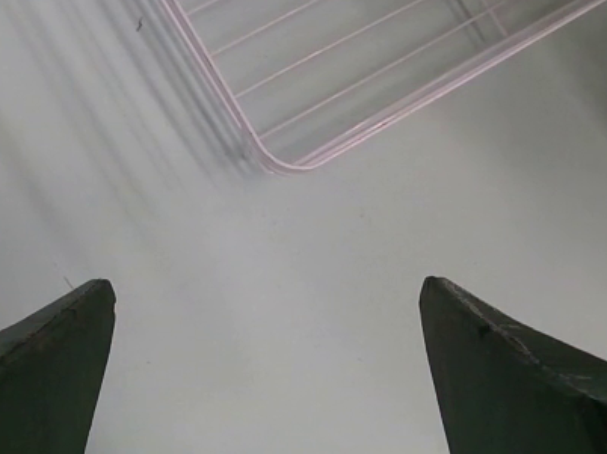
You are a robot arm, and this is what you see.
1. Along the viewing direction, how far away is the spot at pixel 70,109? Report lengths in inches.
13.8
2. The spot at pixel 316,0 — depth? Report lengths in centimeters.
39.0
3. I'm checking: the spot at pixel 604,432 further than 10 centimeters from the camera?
No
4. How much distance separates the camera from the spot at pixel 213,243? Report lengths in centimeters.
36.2
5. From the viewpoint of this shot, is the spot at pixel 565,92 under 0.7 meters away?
Yes
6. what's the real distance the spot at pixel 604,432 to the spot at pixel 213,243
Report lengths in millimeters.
307
